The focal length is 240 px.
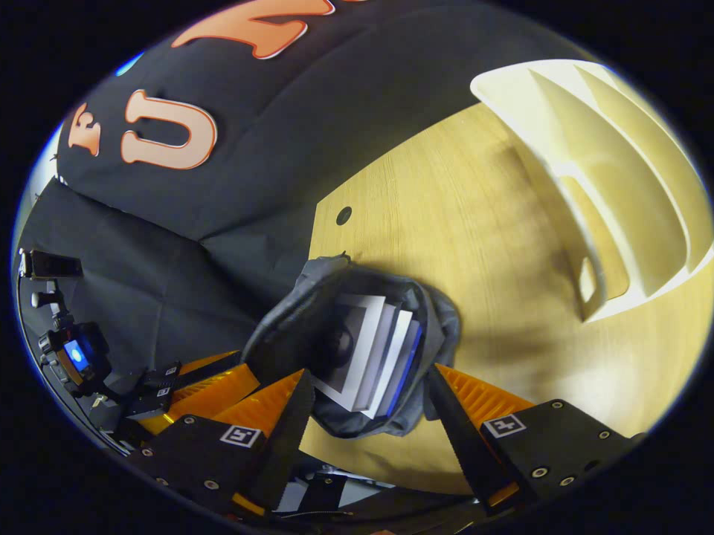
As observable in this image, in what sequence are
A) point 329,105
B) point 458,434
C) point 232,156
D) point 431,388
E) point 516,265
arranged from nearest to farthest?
point 458,434
point 431,388
point 516,265
point 329,105
point 232,156

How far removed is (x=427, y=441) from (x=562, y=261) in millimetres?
306

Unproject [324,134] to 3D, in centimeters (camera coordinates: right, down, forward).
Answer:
(-7.3, -34.1, 45.7)

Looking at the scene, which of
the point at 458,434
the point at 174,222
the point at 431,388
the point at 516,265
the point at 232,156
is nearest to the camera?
the point at 458,434

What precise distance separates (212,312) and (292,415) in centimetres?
76.8

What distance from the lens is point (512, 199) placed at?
268mm

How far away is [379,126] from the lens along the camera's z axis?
447 millimetres

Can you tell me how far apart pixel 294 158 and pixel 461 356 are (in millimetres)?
580

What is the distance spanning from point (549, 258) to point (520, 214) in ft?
0.267

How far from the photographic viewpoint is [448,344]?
0.253 metres

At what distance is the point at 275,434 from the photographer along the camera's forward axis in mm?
73

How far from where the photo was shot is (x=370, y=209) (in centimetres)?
50.8

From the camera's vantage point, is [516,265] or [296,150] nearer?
[516,265]

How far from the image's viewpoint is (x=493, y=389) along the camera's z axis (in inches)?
3.79

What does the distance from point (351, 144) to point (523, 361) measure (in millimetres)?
573

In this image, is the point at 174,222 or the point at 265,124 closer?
the point at 265,124

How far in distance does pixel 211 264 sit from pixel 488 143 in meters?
0.943

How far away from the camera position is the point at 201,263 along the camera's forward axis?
2.472 feet

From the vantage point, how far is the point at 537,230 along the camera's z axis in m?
0.230

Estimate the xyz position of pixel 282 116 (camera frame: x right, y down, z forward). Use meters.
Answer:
(-0.158, -0.362, 0.389)

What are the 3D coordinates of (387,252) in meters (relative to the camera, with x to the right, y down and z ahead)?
(0.054, -0.031, 0.423)

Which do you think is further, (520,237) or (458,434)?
(520,237)

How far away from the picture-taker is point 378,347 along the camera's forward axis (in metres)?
0.268
